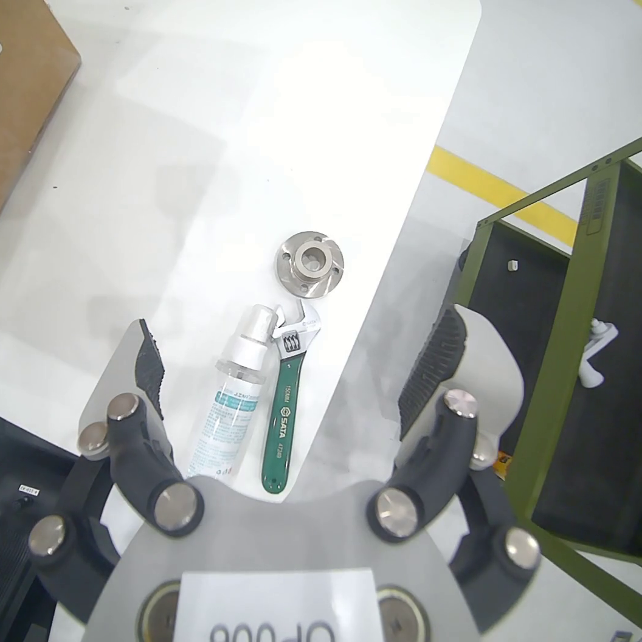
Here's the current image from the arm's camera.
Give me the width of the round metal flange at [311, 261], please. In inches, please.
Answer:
Something like 2 inches.
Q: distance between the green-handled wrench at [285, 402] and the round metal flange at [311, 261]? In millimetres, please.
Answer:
My estimate is 117 millimetres.
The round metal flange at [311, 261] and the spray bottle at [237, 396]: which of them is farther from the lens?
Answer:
Probably the round metal flange.
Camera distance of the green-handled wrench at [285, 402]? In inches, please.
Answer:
Roughly 9 inches from the viewpoint.
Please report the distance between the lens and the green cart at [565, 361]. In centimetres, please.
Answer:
The green cart at [565, 361] sits about 43 centimetres away.
